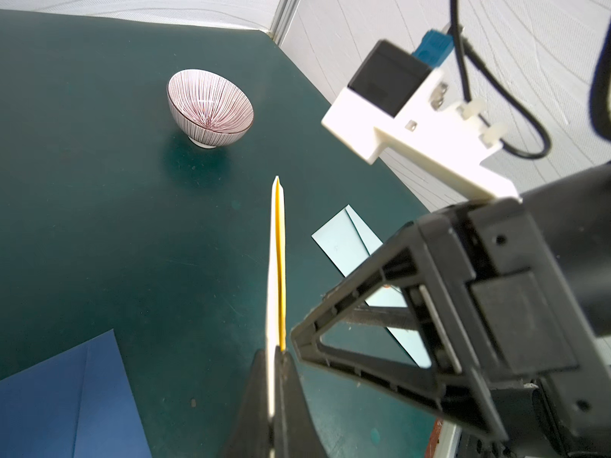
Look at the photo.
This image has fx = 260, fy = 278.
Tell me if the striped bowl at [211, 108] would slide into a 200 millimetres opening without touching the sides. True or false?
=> True.
